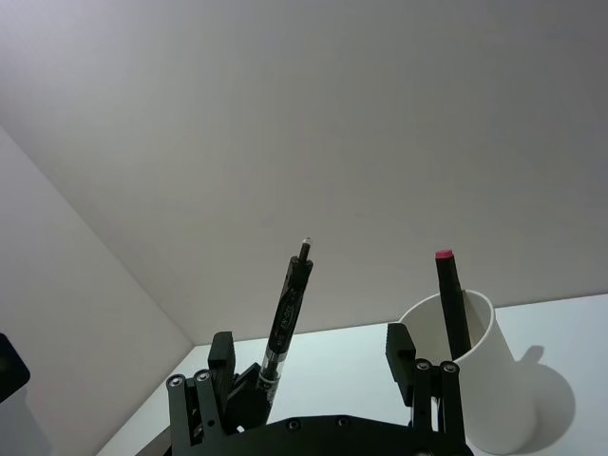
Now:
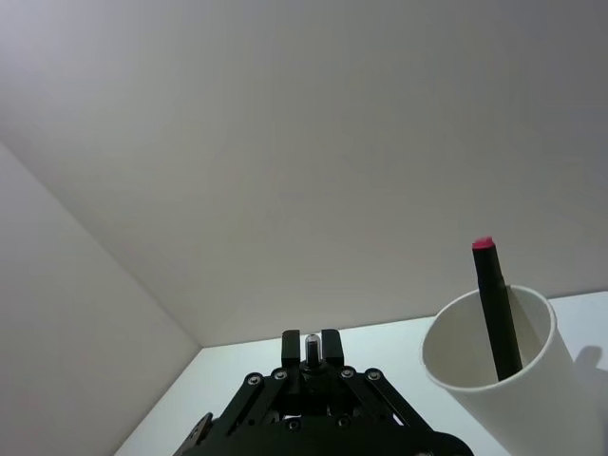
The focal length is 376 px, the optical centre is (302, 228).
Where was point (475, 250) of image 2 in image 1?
[437, 259]
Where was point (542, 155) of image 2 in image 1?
[499, 182]
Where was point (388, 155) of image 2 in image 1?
[372, 175]
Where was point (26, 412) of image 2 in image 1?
[26, 399]
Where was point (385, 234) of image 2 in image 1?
[368, 244]
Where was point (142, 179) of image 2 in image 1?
[148, 184]
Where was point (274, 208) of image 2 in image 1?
[270, 216]
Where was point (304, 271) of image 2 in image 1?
hidden
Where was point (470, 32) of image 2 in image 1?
[441, 80]
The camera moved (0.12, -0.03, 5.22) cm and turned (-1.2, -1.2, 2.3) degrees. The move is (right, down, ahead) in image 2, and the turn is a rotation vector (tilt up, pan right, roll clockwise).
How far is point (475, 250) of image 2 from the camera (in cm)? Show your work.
In image 1: (437, 259)
Lens distortion: small
With the camera's turn undone = (437, 259) rotated by (1.2, 1.2, -2.3) degrees = (447, 246)
Shift in x = 447 − 475 = -28 px
Pixels from centre = 447 − 302 = 145 px
Depth = (focal length × move right − pixels from centre × move ahead) / shift = (376 × 0.12 − 145 × 5.22) / (-28) = (45.12 − 756.9) / (-28) = -711.78 / (-28) = 25.4 cm
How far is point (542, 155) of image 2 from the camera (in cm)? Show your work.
In image 1: (499, 182)
Lens distortion: small
With the camera's turn undone = (499, 182) rotated by (1.2, 1.2, -2.3) degrees = (508, 165)
Shift in x = 508 − 542 = -34 px
Pixels from centre = 508 − 302 = 206 px
Depth = (focal length × move right − pixels from centre × move ahead) / shift = (376 × 0.12 − 206 × 5.22) / (-34) = (45.12 − 1075.32) / (-34) = -1030.2 / (-34) = 30.3 cm
